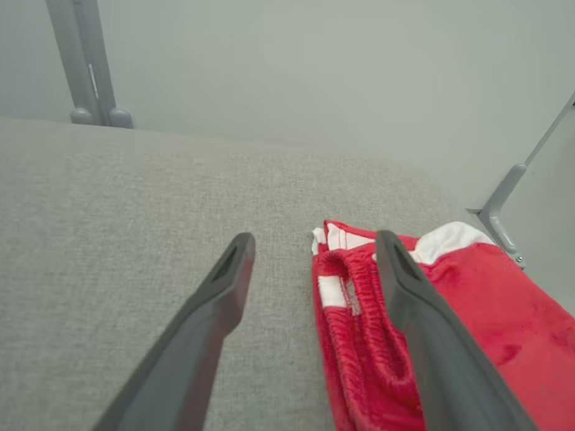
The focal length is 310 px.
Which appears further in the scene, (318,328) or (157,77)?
(157,77)

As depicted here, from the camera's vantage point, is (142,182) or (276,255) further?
(142,182)

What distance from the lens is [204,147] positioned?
1.036 ft

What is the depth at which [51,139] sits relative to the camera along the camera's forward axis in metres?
0.281

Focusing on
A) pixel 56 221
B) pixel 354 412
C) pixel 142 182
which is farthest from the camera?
pixel 142 182

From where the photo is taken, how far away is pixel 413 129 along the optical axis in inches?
26.57

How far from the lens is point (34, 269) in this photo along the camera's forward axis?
17.3 centimetres

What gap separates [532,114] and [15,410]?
0.916 m

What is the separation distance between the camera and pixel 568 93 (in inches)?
24.74

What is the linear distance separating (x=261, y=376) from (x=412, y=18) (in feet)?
2.034

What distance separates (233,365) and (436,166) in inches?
29.03

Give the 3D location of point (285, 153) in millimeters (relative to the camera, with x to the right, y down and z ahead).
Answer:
(-2, -67, 335)

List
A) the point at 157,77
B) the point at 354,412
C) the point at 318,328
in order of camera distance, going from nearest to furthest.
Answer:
the point at 354,412 → the point at 318,328 → the point at 157,77

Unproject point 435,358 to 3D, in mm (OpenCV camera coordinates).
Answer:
(31, 30, 63)

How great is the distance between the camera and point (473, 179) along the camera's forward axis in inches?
30.48

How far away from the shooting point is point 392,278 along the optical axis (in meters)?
0.084

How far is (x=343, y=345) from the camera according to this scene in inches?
5.96

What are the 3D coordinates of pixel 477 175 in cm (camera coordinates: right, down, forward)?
(49.4, -10.4, 76.7)

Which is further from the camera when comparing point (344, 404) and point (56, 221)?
point (56, 221)

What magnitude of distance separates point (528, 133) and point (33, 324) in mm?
923

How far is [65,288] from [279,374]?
12.4cm

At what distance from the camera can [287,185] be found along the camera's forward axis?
28.5 cm

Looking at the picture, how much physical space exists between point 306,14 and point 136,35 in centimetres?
29.3
